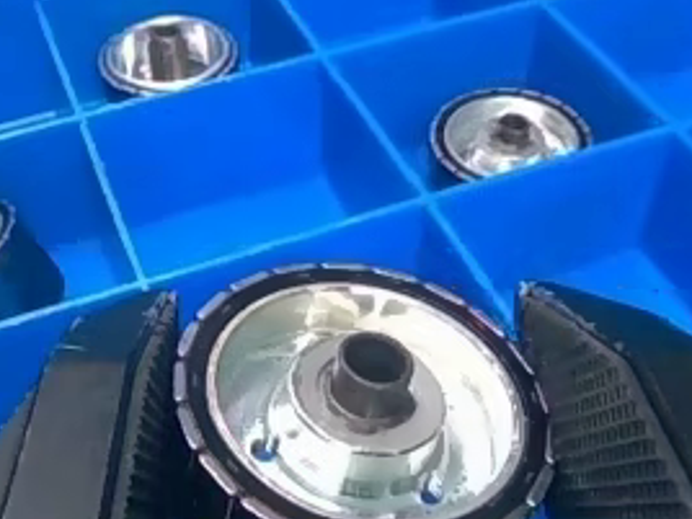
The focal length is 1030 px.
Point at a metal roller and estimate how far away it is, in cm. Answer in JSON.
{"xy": [357, 411], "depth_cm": 8.5}
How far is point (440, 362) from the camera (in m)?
0.094
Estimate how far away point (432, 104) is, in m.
0.228
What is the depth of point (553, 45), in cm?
22.3
